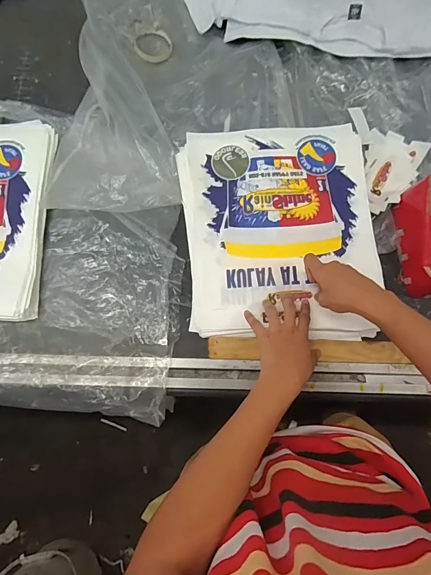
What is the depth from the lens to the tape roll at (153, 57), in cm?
76.2
